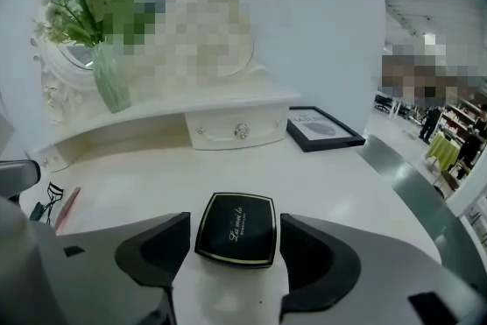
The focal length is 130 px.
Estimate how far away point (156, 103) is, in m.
0.198
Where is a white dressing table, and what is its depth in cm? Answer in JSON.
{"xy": [342, 187], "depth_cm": 14.5}
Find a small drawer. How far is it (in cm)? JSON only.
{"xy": [229, 131], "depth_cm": 20.9}
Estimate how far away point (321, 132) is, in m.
0.238
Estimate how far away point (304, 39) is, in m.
0.249
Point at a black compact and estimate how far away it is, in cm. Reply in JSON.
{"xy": [237, 229], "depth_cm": 9.7}
